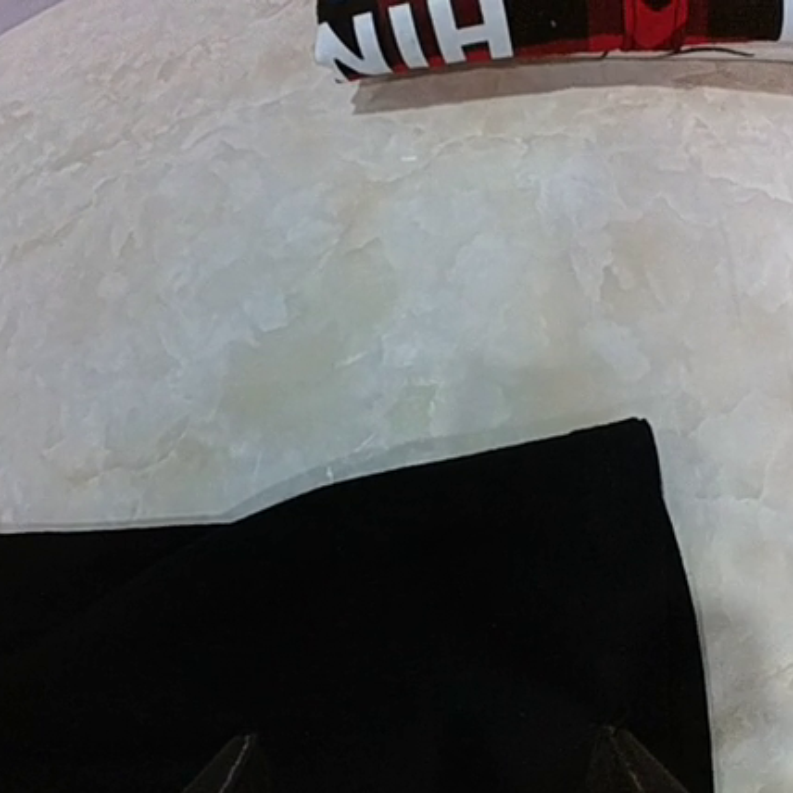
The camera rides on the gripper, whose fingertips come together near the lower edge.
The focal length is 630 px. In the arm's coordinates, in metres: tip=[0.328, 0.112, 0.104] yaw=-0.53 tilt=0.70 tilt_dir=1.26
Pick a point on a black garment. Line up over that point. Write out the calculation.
Black garment: pixel (425, 638)
Where the gripper would land: (485, 686)
Gap right in the image: about -0.019 m
Gap up in the image: about 0.016 m
Image right, in the arm's axes = (cos(yaw), sin(yaw)) = (cos(-0.53), sin(-0.53)) = (0.863, -0.506)
Image up, in the arm's axes = (-sin(yaw), cos(yaw)) = (0.506, 0.863)
Move = gap right * image right + gap up * image up = -0.019 * (0.863, -0.506) + 0.016 * (0.506, 0.863) = (-0.008, 0.023) m
Goal = tip + move = (0.328, 0.112) + (-0.008, 0.023) = (0.320, 0.135) m
Length of the move = sqrt((-0.008)^2 + 0.023^2) = 0.024 m
Already lined up (within 0.02 m)? 0.024 >= 0.02, so no
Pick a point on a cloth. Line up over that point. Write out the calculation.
Cloth: pixel (367, 37)
Where the gripper would land: (485, 686)
Gap right in the image: about -0.027 m
Gap up in the image: about 0.225 m
Image right, in the arm's axes = (cos(yaw), sin(yaw)) = (cos(-0.53), sin(-0.53)) = (0.863, -0.506)
Image up, in the arm's axes = (-sin(yaw), cos(yaw)) = (0.506, 0.863)
Move = gap right * image right + gap up * image up = -0.027 * (0.863, -0.506) + 0.225 * (0.506, 0.863) = (0.091, 0.208) m
Goal = tip + move = (0.328, 0.112) + (0.091, 0.208) = (0.419, 0.320) m
Length of the move = sqrt(0.091^2 + 0.208^2) = 0.227 m
Already lined up (within 0.02 m)? 0.227 >= 0.02, so no
